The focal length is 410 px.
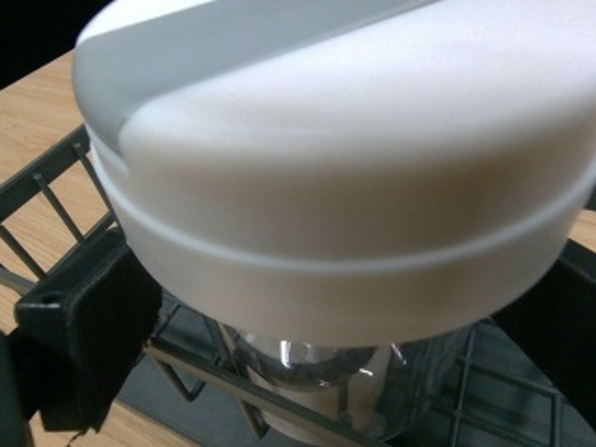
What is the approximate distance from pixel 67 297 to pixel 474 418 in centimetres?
16.5

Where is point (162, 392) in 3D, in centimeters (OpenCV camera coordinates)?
(-6.1, 7.6, 18.0)

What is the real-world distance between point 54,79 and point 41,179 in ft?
1.12

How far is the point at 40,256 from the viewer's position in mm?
244

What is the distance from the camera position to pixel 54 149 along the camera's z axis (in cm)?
14.8

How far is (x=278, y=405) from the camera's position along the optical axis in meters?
0.08

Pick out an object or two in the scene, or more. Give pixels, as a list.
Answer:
- white-lidded jar (356, 176)

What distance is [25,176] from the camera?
0.14m

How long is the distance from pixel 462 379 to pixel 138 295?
0.15 m

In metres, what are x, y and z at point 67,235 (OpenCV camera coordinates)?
(-0.148, 0.008, 0.255)

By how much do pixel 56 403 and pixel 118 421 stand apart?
0.440 feet

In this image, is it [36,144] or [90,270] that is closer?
[90,270]

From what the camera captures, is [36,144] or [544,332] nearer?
[544,332]

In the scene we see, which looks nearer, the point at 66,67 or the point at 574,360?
the point at 574,360

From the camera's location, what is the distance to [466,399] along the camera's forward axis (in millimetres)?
173

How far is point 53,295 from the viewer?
61 millimetres

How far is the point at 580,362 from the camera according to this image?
7.0 cm

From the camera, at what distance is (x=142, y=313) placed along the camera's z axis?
8.0cm
